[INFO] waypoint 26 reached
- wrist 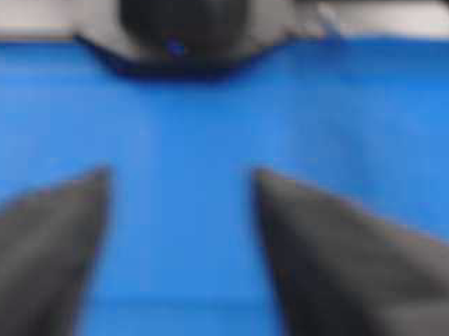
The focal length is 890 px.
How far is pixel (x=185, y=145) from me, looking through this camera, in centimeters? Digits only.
66.8
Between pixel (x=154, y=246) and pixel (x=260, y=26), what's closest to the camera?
pixel (x=154, y=246)
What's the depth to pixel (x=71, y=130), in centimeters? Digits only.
68.0
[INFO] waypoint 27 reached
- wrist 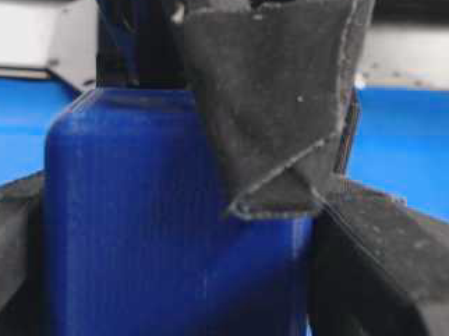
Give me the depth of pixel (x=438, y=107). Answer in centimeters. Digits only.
68.3
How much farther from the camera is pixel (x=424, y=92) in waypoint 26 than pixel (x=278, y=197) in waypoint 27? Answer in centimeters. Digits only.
63.2
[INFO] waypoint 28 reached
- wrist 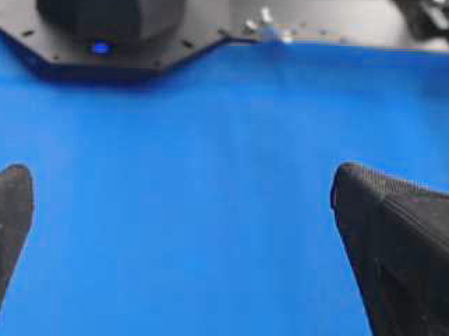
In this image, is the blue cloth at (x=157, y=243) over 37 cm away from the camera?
Yes
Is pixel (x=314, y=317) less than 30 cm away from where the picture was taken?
No
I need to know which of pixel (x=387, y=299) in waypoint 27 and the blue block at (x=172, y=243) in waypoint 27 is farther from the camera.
blue block at (x=172, y=243) in waypoint 27
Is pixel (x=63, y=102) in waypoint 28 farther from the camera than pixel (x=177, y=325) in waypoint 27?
Yes
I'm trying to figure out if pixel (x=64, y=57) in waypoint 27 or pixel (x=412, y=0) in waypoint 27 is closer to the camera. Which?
pixel (x=64, y=57) in waypoint 27
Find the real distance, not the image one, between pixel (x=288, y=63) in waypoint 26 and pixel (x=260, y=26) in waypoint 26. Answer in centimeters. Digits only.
4.3
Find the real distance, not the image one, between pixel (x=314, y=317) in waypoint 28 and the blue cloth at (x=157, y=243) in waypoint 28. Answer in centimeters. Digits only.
10.9
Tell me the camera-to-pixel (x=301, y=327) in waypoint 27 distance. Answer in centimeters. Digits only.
13.6
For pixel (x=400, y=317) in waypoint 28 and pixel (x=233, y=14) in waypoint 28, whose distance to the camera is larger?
pixel (x=233, y=14) in waypoint 28
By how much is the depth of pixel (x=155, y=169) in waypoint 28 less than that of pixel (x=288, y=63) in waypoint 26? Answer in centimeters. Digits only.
15.3
